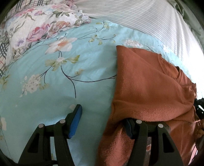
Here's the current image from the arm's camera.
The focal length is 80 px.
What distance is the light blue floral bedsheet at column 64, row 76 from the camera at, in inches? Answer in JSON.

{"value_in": 5.7}

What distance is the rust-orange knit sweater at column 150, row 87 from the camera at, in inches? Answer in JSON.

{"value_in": 5.5}

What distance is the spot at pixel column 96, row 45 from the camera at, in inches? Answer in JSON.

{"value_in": 8.5}

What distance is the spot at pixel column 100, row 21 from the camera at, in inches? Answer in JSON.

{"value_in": 12.4}

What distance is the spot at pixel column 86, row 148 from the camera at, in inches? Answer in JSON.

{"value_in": 3.3}

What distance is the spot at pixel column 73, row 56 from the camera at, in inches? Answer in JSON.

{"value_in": 7.2}

